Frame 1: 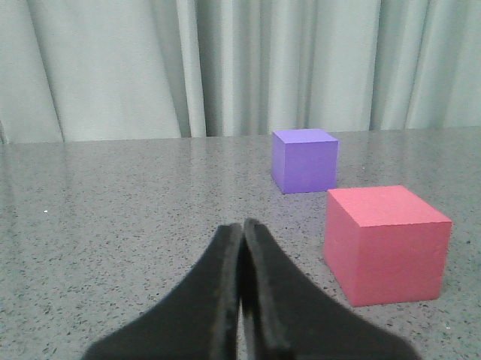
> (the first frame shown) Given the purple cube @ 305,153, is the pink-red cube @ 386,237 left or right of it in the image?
right
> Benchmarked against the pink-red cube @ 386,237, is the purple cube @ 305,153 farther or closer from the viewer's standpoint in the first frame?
farther
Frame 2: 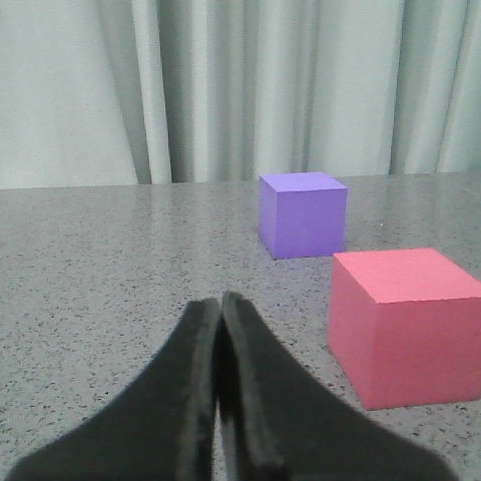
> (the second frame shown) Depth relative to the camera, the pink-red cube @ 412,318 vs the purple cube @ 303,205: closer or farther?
closer
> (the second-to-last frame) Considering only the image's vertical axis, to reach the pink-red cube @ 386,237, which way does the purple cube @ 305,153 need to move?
down
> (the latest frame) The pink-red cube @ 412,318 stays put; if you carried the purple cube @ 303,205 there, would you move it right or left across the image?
right
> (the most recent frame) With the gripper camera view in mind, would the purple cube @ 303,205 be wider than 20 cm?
no
